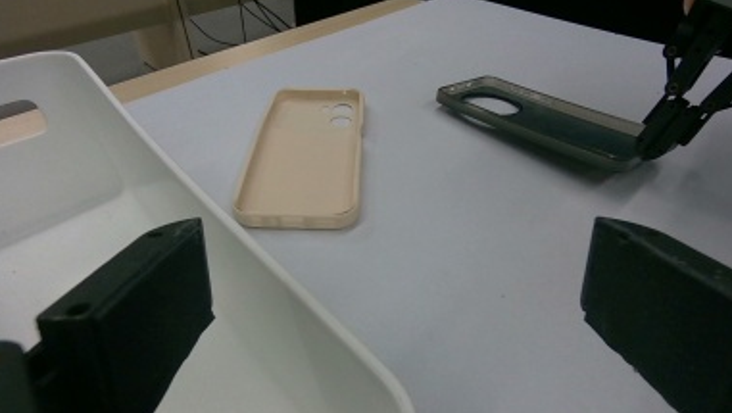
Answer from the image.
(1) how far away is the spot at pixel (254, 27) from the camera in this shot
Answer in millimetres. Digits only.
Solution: 1869
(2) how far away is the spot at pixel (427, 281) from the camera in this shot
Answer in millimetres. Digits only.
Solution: 234
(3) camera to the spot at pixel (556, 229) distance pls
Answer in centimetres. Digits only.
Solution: 26.7
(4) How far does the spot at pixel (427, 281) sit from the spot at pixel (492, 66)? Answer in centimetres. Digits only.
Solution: 30.3
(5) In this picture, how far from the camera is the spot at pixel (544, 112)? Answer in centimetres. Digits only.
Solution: 36.4
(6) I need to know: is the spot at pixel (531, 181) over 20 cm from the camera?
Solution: Yes
